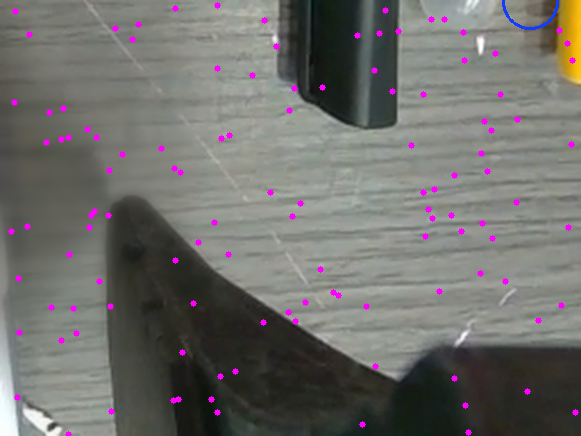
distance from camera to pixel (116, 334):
12.2 cm
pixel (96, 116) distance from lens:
14.9 cm
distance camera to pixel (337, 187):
17.0 cm
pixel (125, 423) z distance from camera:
11.4 cm
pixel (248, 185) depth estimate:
16.4 cm
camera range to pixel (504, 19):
16.7 cm
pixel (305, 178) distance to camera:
16.7 cm
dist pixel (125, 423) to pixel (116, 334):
1.2 cm
